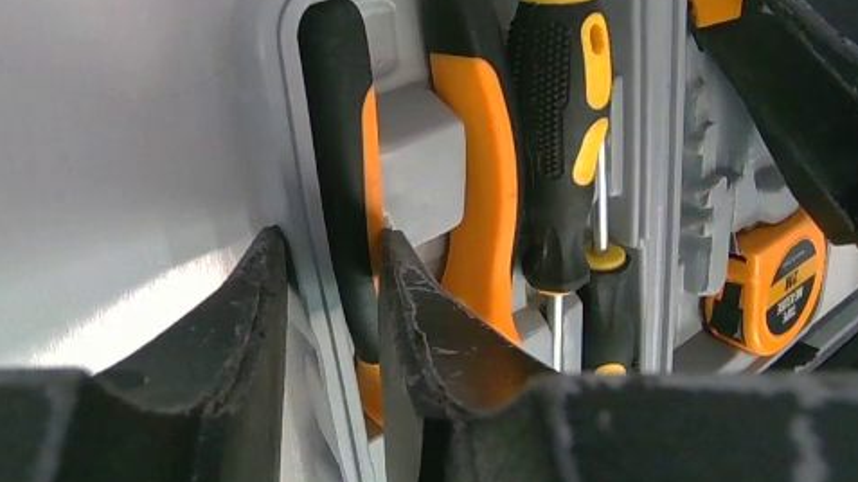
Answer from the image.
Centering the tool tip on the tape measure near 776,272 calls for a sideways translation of 6.6 in right.
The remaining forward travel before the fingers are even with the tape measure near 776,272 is 2.1 in.
